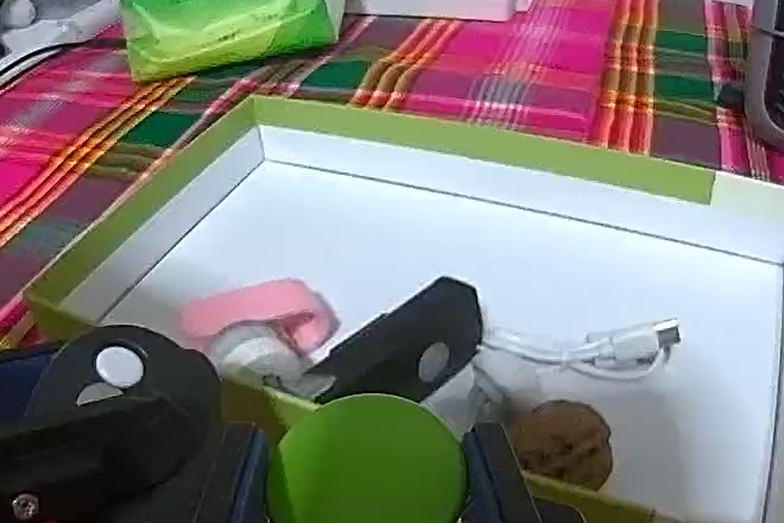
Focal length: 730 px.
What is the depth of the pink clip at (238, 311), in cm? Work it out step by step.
Real span ≈ 5.0 cm
Edge pixels: (184, 306), (336, 321)
Span in the image = √((336 - 184)² + (321 - 306)²) = 153 px
Distance = focal length · real span / span in the image = 730 · 5.0 / 153 = 23.9 cm
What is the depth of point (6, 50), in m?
0.541
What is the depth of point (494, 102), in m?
0.370
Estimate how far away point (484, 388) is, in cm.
20.2
